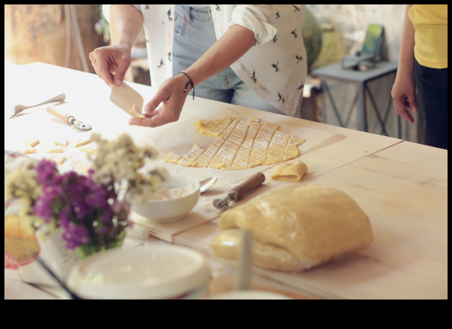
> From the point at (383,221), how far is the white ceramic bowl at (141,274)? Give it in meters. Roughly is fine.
0.5 metres
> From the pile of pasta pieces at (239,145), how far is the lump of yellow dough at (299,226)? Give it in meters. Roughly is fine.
0.6 metres
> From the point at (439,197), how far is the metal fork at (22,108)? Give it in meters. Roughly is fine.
1.2 metres
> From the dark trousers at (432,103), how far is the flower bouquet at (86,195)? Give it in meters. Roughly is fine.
1.2 metres
